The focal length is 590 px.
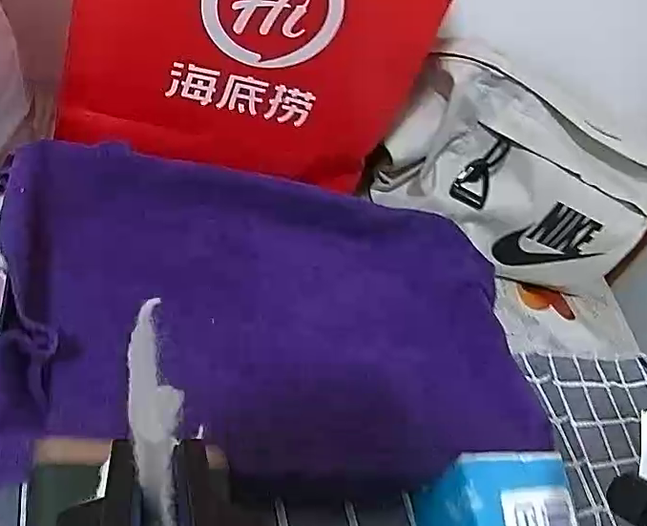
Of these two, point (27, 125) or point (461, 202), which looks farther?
point (461, 202)

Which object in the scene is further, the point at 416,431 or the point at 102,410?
the point at 416,431

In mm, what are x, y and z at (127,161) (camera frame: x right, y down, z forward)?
(-122, -66, 354)

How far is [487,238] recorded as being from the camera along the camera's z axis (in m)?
0.493

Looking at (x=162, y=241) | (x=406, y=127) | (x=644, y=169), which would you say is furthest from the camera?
(x=644, y=169)

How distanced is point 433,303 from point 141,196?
0.227m

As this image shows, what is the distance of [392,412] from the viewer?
359 millimetres

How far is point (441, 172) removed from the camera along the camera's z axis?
46.6 centimetres

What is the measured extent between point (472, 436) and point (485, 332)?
81 millimetres

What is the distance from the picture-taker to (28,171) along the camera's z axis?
30.7 cm

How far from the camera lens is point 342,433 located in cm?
33.1

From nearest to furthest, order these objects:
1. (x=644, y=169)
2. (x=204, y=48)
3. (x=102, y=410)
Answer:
(x=102, y=410) < (x=204, y=48) < (x=644, y=169)

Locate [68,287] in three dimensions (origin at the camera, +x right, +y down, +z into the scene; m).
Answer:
(-0.142, 0.013, 0.306)

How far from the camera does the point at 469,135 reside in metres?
0.457

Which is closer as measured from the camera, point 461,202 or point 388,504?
point 388,504

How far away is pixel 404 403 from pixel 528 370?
150mm

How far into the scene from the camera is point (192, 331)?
1.077 ft

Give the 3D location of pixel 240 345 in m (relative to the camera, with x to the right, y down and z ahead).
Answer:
(-0.048, 0.048, 0.340)

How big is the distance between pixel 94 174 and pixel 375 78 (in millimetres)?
194

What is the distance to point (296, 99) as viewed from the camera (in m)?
0.376

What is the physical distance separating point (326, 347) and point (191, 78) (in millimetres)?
188

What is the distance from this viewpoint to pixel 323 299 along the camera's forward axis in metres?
0.397

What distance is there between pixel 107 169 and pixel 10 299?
4.87 inches
